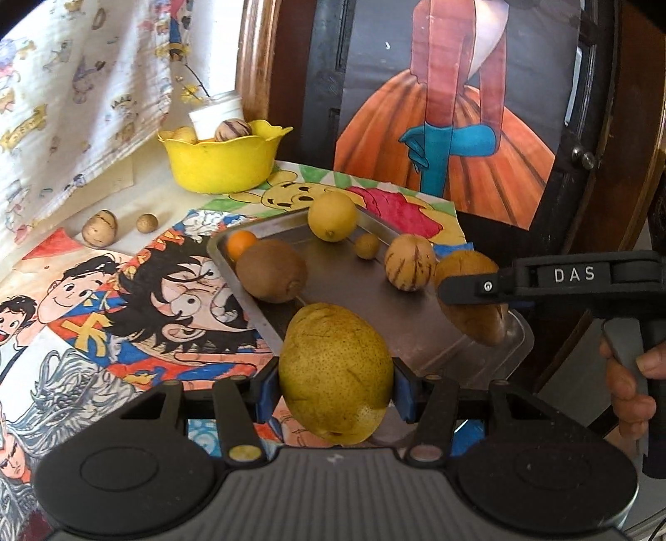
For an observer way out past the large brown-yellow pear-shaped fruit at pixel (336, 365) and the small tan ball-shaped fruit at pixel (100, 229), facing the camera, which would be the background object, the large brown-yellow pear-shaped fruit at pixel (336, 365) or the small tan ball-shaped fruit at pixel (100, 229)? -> the large brown-yellow pear-shaped fruit
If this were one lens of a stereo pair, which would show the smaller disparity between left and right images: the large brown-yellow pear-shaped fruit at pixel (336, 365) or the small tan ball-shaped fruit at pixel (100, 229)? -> the small tan ball-shaped fruit
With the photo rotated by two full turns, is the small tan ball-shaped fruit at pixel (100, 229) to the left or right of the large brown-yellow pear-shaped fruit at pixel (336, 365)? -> left
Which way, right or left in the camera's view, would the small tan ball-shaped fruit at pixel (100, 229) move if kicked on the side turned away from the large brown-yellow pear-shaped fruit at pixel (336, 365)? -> right
